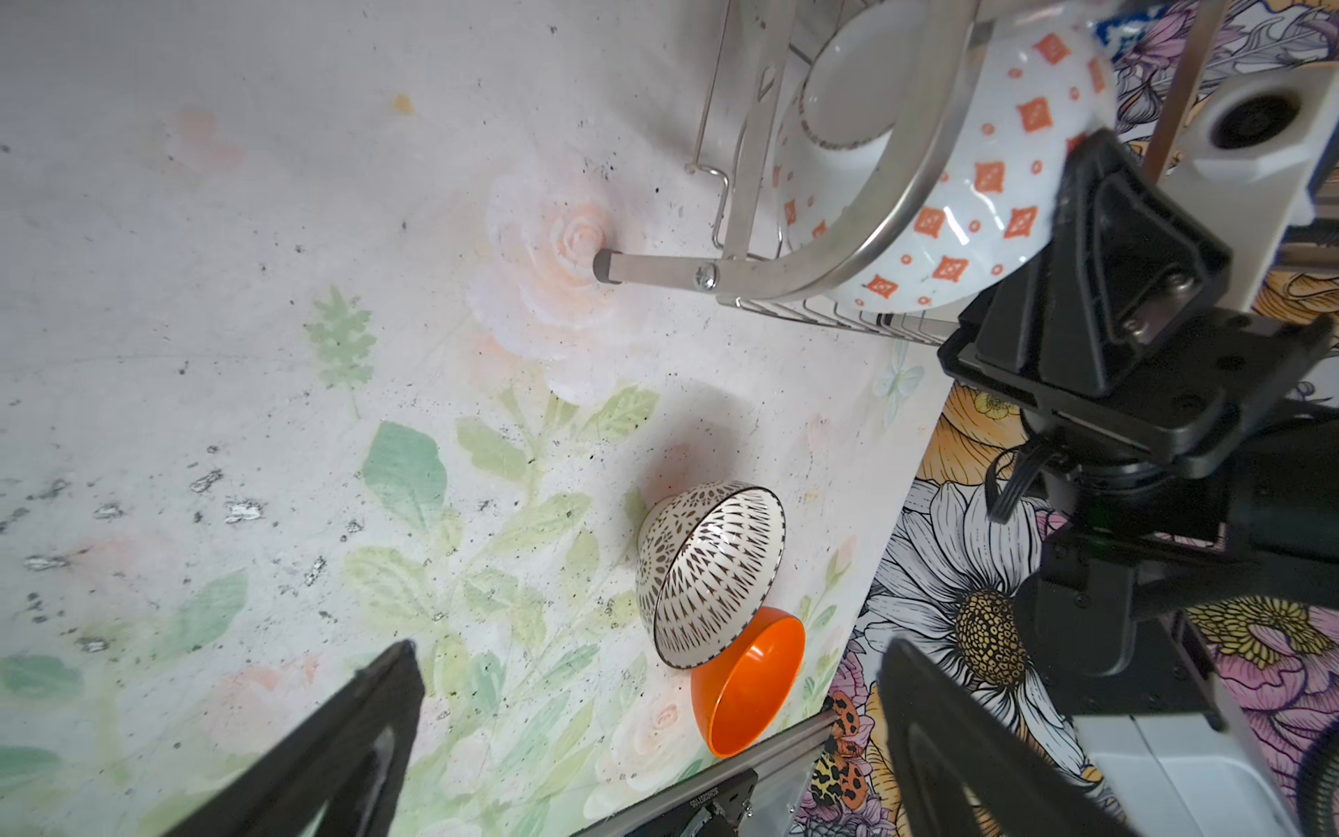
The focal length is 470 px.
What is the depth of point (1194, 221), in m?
0.160
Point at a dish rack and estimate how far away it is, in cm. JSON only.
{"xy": [774, 286], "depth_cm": 15.1}
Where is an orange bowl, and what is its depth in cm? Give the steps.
Location: (764, 669)
Endpoints: (699, 727), (804, 632)
Size in pixels = √((804 - 699)² + (727 - 632)²) = 142 px
True size ≈ 11.5 cm
Distance = focal length · true size / size in pixels = 470 · 11.5 / 142 = 38.1 cm
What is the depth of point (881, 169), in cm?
12.3
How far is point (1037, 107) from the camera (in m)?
0.138
